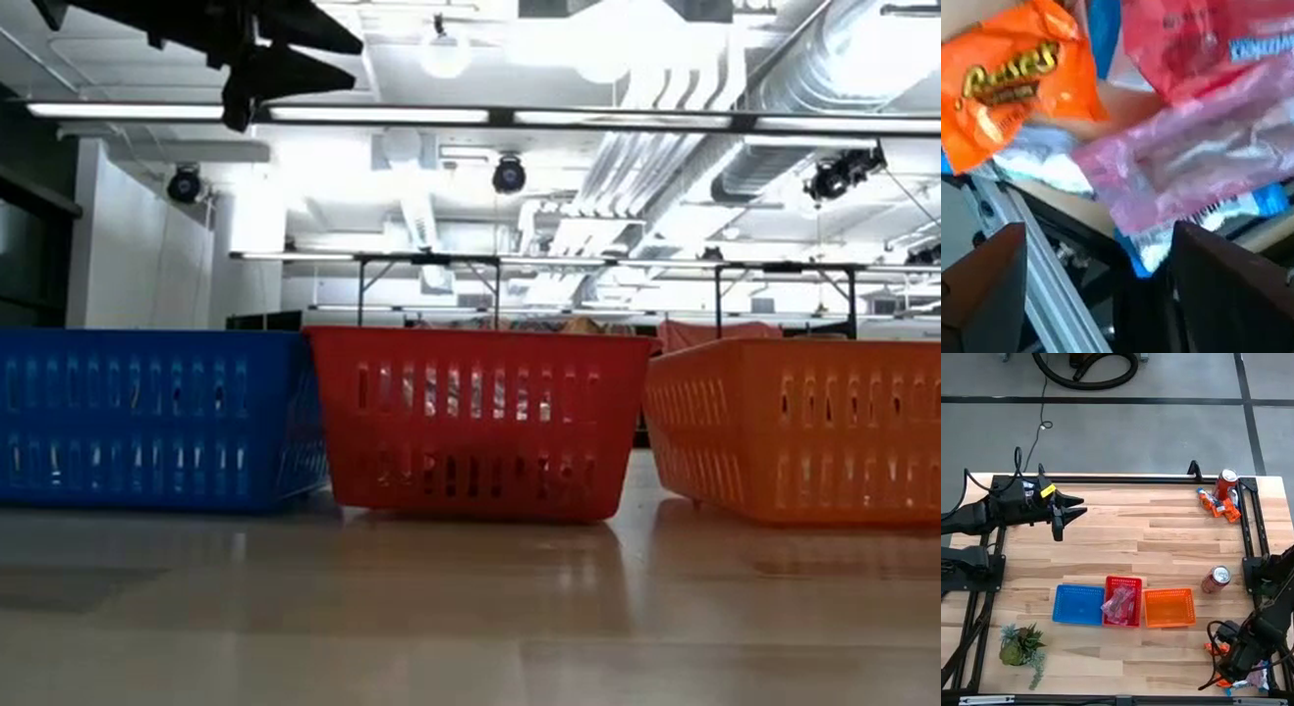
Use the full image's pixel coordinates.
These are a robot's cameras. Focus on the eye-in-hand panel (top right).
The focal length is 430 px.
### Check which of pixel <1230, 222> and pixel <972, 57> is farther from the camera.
Pixel <1230, 222>.

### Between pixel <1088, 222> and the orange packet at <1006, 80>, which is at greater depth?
Pixel <1088, 222>.

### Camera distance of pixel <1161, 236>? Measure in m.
About 0.216 metres.

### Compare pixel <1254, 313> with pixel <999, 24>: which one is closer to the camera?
Pixel <1254, 313>.

